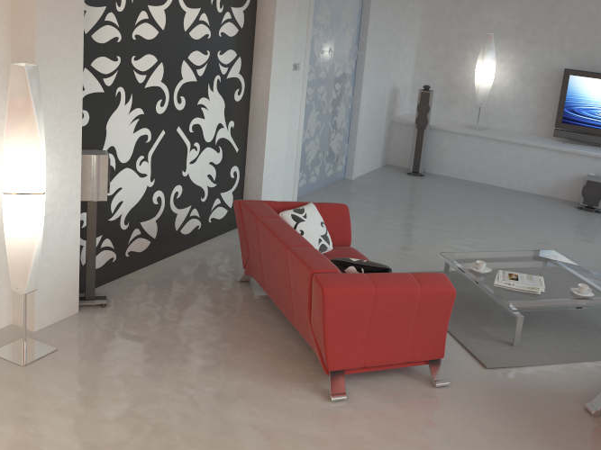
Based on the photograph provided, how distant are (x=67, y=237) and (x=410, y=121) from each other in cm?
619

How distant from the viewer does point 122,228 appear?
618 cm

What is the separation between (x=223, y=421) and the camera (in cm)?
447

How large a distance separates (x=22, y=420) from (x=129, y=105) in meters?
2.50

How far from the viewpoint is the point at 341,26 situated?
29.3ft

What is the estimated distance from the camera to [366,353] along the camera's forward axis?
4.88 m

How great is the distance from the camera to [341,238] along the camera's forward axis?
20.6ft

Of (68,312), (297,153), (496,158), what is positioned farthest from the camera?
(496,158)

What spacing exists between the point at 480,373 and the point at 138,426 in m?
2.24

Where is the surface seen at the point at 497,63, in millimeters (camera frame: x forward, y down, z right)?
(10456, -2148, 2623)

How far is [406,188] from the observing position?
972 centimetres

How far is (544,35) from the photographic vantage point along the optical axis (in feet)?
33.1

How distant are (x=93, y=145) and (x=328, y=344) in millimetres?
2261

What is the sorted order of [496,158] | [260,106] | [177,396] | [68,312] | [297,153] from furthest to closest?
[496,158] > [297,153] > [260,106] > [68,312] > [177,396]

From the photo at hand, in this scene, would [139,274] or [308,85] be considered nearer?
[139,274]

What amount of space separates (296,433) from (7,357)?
6.10 ft

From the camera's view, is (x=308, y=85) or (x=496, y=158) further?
(x=496, y=158)

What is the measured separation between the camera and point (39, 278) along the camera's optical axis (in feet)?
17.2

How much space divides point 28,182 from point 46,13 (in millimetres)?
1033

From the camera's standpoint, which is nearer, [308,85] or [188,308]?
[188,308]

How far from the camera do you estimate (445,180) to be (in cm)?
1029

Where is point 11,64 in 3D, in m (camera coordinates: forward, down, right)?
(4.48, -0.90, -1.62)

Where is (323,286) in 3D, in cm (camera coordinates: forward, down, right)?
(459, 35, 13)
